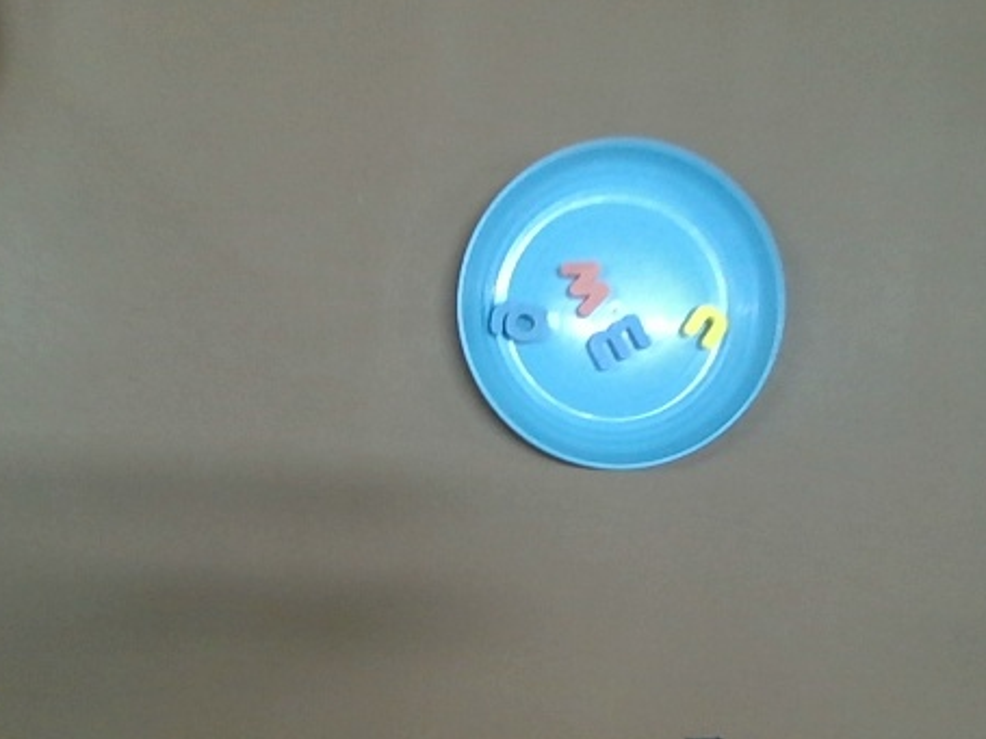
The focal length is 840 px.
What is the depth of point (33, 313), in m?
0.527
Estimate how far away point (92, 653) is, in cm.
53.9
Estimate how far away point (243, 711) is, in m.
0.541
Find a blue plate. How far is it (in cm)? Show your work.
Location: (623, 271)
Edge pixels: (504, 420), (737, 187)
Size in the image = √((737 − 504)² + (420 − 187)²) = 330 px
Physical size ≈ 19.7 cm
Depth = focal length × physical size ÷ size in the image = 840 × 19.7 ÷ 330 = 50.1 cm
